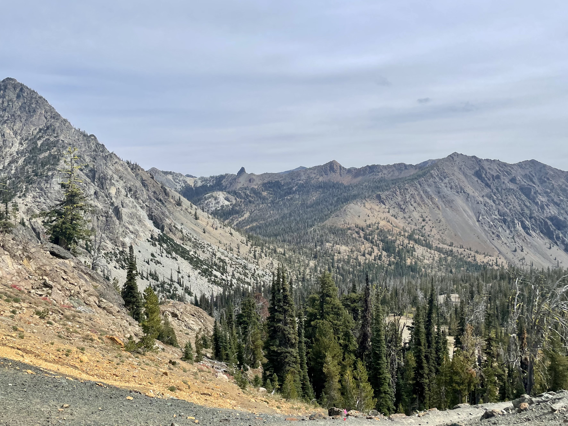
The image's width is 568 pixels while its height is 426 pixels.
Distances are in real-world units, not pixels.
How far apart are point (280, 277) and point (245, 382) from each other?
816 inches

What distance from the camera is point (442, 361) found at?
50.1 meters

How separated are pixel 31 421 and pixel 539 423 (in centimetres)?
1586

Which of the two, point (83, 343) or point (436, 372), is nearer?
point (83, 343)

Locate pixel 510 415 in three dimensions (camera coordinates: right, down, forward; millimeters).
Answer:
(9030, 8081, 14066)

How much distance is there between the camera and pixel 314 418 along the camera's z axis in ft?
61.4

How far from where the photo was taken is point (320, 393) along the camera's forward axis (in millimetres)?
44763

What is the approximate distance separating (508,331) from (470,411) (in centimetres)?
1283

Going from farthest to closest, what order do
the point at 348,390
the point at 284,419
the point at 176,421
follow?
1. the point at 348,390
2. the point at 284,419
3. the point at 176,421

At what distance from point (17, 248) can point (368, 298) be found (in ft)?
137

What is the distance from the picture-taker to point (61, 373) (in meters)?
15.3

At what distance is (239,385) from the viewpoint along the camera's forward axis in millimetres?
26056

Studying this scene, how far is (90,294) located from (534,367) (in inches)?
1654

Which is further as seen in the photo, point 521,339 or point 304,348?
point 304,348

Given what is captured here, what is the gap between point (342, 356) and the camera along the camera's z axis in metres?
46.4

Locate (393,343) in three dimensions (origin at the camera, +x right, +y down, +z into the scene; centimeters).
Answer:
(1731, 2056, 5619)

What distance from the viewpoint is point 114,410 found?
41.9ft

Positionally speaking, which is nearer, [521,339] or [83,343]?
[83,343]

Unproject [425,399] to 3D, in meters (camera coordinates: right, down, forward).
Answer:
(19.78, 26.20, 49.73)

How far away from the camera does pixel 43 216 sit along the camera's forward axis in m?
43.5

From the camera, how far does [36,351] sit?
56.5 feet

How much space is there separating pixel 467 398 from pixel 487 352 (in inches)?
354

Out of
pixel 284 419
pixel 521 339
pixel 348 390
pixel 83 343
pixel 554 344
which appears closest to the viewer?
pixel 284 419
